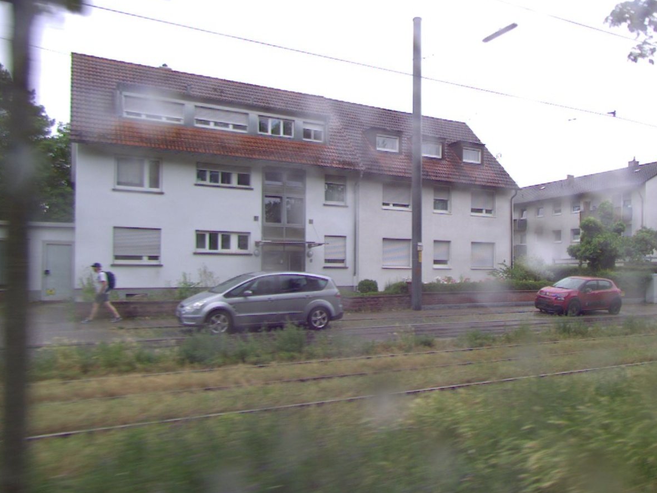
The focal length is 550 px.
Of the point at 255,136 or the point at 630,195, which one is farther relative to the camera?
the point at 630,195

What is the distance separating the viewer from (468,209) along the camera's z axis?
2988cm

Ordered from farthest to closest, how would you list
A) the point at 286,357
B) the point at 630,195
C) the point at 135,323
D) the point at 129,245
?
the point at 630,195, the point at 129,245, the point at 135,323, the point at 286,357

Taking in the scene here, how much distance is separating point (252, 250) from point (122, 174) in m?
5.93

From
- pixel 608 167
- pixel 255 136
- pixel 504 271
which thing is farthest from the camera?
pixel 608 167

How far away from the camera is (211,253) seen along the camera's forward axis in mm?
24073

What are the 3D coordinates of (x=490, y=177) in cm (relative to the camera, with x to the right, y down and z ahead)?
(912, -376, 3015)

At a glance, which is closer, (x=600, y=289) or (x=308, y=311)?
(x=308, y=311)

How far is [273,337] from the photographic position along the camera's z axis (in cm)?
1100

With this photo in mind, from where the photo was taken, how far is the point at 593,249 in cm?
2917

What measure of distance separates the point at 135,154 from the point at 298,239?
7.28m

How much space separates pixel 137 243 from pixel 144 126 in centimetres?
460

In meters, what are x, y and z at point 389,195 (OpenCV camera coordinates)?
(3.16, -2.50, 27.90)

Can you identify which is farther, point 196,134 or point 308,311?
point 196,134

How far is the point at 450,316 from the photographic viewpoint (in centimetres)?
1829

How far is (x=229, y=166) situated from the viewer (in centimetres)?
2463

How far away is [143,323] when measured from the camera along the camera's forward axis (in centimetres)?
1594

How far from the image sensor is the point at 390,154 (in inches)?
1121

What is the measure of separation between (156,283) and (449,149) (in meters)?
17.5

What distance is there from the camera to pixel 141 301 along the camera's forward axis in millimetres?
18085

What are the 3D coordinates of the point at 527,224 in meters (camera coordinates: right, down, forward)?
(21.47, -2.27, 56.91)

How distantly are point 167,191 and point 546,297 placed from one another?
15990 mm

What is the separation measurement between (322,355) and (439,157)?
2159cm
